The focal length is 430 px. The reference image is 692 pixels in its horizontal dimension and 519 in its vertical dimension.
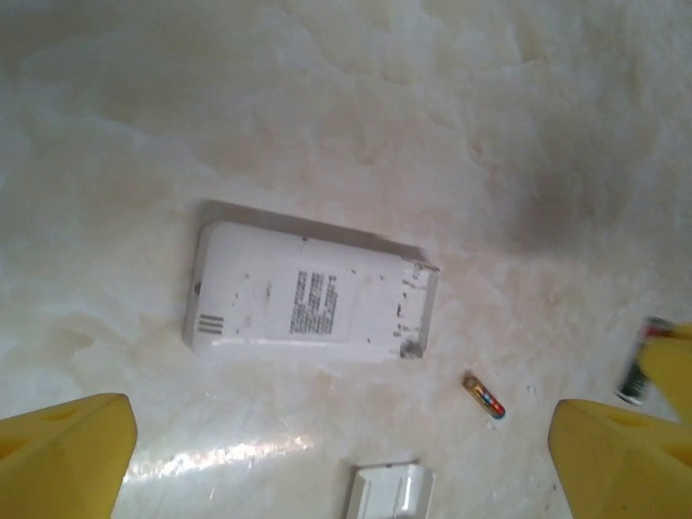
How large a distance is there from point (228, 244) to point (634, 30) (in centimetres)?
40.6

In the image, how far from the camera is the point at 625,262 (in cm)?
39.1

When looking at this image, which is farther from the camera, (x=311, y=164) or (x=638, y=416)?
(x=311, y=164)

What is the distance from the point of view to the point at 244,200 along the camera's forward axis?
6.92 inches

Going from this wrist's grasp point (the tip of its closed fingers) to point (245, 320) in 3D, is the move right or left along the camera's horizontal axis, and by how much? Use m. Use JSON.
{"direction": "left", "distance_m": 0.036}

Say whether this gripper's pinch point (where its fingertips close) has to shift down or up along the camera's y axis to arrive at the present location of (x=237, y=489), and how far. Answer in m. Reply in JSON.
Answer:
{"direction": "down", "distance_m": 0.065}

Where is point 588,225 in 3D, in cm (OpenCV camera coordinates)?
(20.4, -3.1, 34.4)

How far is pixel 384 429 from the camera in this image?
23.2 centimetres

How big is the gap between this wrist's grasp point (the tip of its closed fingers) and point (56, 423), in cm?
5.5

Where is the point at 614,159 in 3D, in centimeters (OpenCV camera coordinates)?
(23.6, -8.9, 36.1)

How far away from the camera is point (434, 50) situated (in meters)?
0.229

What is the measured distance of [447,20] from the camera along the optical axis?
0.233 m

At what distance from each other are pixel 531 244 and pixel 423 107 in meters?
0.134

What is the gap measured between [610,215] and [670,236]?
14.6 cm

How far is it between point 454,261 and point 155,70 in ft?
0.597

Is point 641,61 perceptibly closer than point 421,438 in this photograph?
No

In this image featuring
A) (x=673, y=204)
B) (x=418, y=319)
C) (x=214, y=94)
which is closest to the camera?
(x=214, y=94)

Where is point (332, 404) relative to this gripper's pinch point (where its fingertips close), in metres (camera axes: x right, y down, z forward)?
(-0.004, 0.036, 0.116)

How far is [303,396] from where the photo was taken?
7.89 inches

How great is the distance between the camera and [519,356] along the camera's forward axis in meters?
0.302

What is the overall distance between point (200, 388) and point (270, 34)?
0.149 meters

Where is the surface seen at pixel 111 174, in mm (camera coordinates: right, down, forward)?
(-79, -31, 147)

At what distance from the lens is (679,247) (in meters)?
0.467

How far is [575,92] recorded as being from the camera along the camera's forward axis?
31.6 cm

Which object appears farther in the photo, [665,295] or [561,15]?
[665,295]

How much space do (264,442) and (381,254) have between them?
3.96 inches

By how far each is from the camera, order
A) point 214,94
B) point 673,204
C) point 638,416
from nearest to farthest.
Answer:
point 638,416
point 214,94
point 673,204
